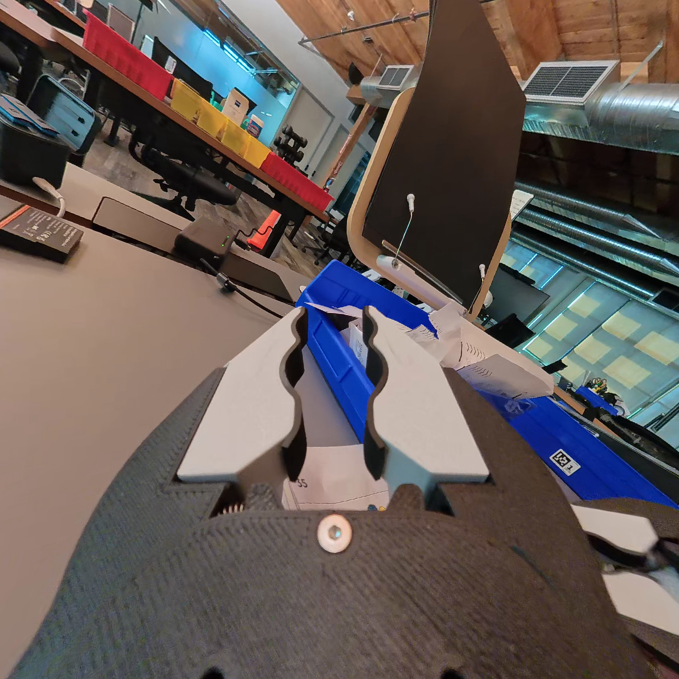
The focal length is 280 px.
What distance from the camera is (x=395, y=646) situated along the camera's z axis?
0.127 ft

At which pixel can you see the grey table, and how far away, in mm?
(110, 367), 178 mm

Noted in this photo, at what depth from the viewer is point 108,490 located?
62 mm

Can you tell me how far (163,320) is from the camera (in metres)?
0.242

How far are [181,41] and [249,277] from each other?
7225mm

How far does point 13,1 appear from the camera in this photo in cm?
115.3

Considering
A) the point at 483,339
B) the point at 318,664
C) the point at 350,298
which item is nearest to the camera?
the point at 318,664

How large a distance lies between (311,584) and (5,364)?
195 millimetres

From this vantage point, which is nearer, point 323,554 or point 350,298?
point 323,554

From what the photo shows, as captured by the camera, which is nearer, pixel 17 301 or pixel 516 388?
pixel 17 301

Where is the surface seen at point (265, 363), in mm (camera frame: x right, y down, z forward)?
(-25, 8, 96)

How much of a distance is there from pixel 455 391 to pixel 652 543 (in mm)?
222

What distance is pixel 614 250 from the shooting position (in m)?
4.454

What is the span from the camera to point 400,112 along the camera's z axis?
1.178 ft

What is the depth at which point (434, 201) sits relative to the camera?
414mm

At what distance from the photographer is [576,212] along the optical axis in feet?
14.517

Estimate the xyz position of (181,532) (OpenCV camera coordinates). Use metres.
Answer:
(-0.030, 0.036, 0.054)

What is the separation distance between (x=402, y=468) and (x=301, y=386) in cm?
22.5
